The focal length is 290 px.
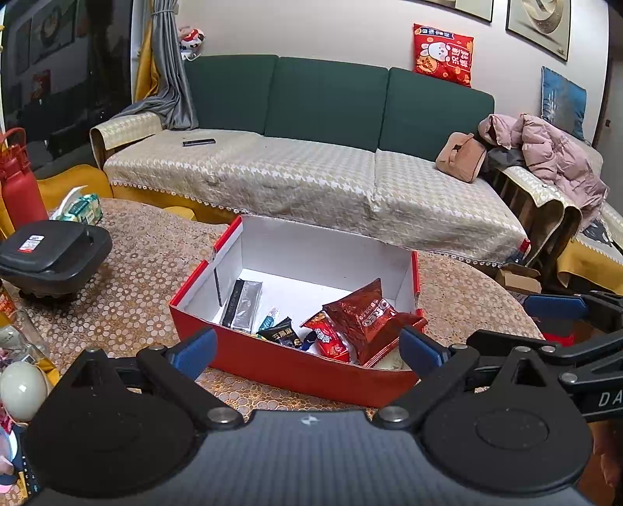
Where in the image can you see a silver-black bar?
(243, 305)

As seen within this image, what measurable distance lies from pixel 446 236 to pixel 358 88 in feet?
3.011

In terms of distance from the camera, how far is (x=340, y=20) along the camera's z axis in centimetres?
124.2

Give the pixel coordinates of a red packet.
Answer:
[329,338]

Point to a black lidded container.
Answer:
(51, 252)

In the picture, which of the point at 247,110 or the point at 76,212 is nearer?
the point at 76,212

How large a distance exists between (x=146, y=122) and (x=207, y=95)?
394 mm

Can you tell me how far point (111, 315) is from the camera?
15.35 inches

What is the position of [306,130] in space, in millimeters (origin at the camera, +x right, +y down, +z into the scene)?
(-10, -696, 1471)

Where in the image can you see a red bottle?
[20, 178]

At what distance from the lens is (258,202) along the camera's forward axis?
3.592 ft

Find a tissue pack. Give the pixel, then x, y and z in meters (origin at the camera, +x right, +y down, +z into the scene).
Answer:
(80, 206), at (-0.523, -0.123, 0.510)

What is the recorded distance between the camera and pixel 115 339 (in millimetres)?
357

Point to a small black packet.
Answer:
(280, 336)

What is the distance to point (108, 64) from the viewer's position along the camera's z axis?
4.163 ft

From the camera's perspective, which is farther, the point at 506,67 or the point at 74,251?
the point at 506,67

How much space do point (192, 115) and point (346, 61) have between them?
3.098 feet

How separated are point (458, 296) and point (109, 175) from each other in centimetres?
151.4

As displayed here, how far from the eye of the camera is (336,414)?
60mm

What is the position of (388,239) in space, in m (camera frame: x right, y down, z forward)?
(0.299, -0.076, 1.069)

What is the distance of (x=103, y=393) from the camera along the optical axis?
0.188ft

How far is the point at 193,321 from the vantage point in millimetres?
286

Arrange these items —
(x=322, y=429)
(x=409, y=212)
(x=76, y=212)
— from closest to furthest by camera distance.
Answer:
1. (x=322, y=429)
2. (x=76, y=212)
3. (x=409, y=212)
